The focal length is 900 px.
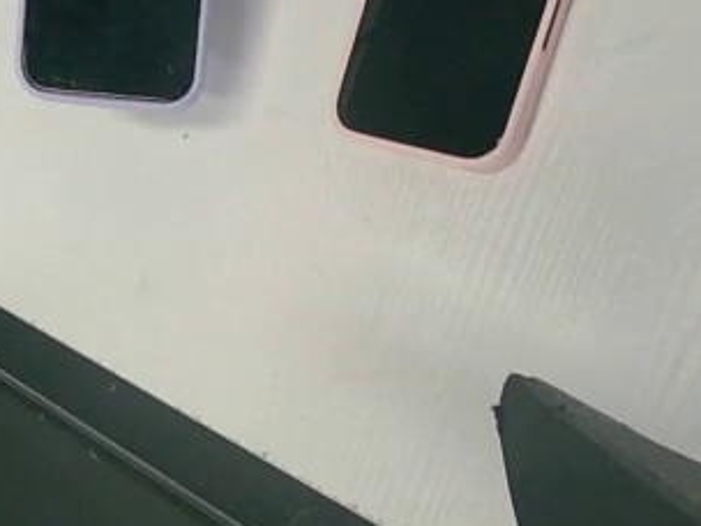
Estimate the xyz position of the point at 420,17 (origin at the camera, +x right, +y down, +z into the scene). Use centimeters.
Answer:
(2.4, -8.7, 32.7)

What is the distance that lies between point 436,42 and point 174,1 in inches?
4.02

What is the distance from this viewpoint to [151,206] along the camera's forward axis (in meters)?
0.398

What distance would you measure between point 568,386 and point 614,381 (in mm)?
15

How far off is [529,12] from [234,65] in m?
0.131

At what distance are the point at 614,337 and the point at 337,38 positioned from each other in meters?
0.155

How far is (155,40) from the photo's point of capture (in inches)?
13.49

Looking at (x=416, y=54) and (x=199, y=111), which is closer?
(x=416, y=54)

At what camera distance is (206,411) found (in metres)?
0.372

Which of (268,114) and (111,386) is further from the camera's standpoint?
(111,386)

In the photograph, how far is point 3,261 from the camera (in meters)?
0.447

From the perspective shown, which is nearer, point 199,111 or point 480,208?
point 480,208

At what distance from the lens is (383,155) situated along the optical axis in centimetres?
34.0

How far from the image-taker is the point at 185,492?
0.376 m

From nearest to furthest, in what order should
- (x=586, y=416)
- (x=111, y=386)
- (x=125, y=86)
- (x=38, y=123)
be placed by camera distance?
(x=586, y=416)
(x=125, y=86)
(x=111, y=386)
(x=38, y=123)

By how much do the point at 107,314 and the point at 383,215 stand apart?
14.8 centimetres

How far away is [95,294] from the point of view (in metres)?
0.411

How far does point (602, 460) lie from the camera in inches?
4.33

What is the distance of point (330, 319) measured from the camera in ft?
1.134

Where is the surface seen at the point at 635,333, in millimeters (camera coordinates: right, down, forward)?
(88, 22, 290)

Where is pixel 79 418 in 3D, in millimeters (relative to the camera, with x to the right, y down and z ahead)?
(-128, 73, 411)

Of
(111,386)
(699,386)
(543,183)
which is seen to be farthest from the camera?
(111,386)
